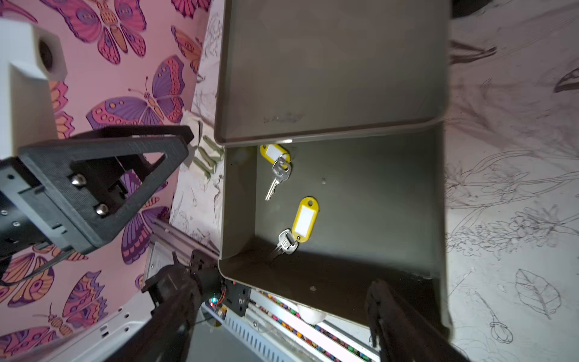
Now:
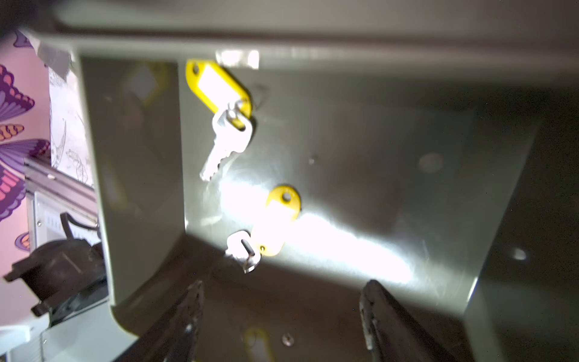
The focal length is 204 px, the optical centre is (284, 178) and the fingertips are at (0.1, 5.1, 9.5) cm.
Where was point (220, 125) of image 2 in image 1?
[275, 169]
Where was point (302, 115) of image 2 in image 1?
[316, 158]
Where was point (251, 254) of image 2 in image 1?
[292, 243]
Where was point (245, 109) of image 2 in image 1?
[287, 159]
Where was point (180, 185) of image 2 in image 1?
[254, 208]
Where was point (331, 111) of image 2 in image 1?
[331, 154]
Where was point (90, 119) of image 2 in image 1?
[225, 172]
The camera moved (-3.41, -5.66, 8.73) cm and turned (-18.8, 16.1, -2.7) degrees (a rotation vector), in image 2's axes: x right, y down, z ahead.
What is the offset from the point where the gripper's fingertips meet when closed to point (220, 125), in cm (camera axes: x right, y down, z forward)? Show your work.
Match in image 1: (275, 169)
Lens distortion: small
Corrected for the turn = (275, 169) rotated by (18.8, -16.1, 2.7) degrees = (214, 93)
Parallax in y = 93 − 125 = -32 px
Pixels from centre = 93 − 178 = -85 px
Depth = (focal length × move down − pixels from centre × move ahead) ÷ parallax = (204 × (-5.66) − (-85) × 8.73) ÷ (-32) = (-1154.64 − (-742.05)) ÷ (-32) = -412.59 ÷ (-32) = 12.9 cm
Right of the camera ≈ -4.0 cm
Down from the camera ≈ -3.1 cm
From the fingertips = (right, down, depth) − fingertips = (-4.0, -3.1, 12.9) − (0.1, 5.1, 9.5) = (-4.1, -8.2, 3.4) cm
Between the fingers? no
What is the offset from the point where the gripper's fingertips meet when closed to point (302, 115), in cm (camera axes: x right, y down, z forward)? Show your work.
Match in image 1: (316, 158)
Lens distortion: small
Corrected for the turn = (316, 158) rotated by (18.8, -16.1, 2.7) degrees = (261, 86)
Parallax in x = 261 − 302 = -41 px
Pixels from centre = 261 − 284 = -23 px
Depth = (focal length × move right − pixels from centre × move ahead) ÷ parallax = (204 × (-3.41) − (-23) × 8.73) ÷ (-41) = (-695.64 − (-200.79)) ÷ (-41) = -494.85 ÷ (-41) = 12.1 cm
Right of the camera ≈ 1.1 cm
Down from the camera ≈ -3.5 cm
From the fingertips = (right, down, depth) − fingertips = (1.1, -3.5, 12.1) − (0.1, 5.1, 9.5) = (1.0, -8.6, 2.6) cm
Between the fingers? no
